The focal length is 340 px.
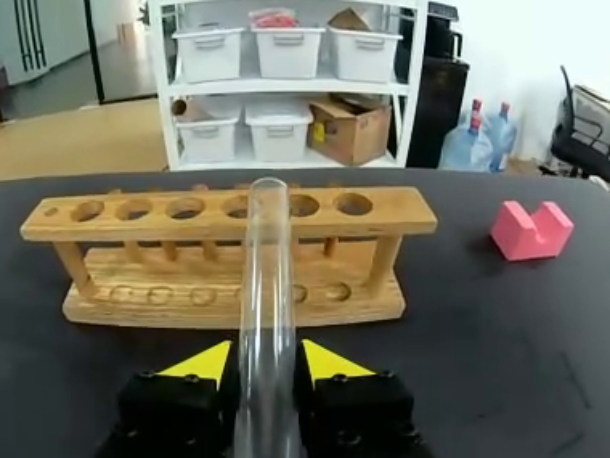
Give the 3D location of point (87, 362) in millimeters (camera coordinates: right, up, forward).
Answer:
(-139, -89, 176)

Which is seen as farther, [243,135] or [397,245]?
[243,135]

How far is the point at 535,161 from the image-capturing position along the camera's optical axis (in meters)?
2.31

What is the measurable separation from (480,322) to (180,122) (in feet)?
4.87

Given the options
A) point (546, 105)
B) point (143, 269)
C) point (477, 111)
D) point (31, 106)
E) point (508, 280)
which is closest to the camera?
point (143, 269)

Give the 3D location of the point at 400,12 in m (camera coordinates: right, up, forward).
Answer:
(0.564, 1.207, 1.574)

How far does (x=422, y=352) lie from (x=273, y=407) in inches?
5.71

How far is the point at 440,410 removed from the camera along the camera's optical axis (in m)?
0.17

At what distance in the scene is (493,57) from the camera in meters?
1.81

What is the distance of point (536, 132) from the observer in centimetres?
216.4

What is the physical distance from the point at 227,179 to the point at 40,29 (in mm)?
3749

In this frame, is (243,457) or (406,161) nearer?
(243,457)

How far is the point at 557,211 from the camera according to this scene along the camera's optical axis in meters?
0.28

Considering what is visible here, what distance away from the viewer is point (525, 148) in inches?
88.88

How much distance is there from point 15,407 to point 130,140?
242.4 centimetres

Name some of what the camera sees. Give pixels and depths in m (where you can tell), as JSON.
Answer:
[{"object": "clear glass test tube", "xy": [268, 314]}, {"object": "wooden test tube rack", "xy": [148, 298], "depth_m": 0.209}]

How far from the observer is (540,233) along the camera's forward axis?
0.907 ft

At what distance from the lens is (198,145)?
1.51m
